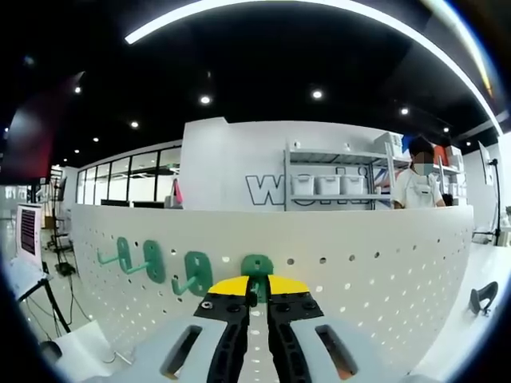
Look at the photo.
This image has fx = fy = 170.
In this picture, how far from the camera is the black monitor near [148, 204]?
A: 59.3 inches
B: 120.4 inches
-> B
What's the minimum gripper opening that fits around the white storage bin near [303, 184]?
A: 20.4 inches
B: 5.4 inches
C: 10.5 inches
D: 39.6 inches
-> C
